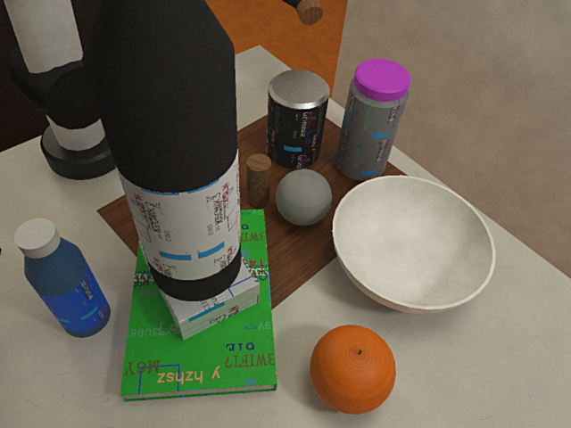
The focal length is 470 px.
Range to the point at 69,396 in mm? Format: JSON
=> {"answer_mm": 433}
Looking at this photo, what's the depth of the ball at 303,197 in mm? Format: JSON
=> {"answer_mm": 519}
Distance of the bowl at 412,244 from the lens in mm? Format: JSON
=> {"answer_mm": 555}
Less than 300 millimetres between the lens and the point at 327,276? Format: JSON
=> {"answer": false}
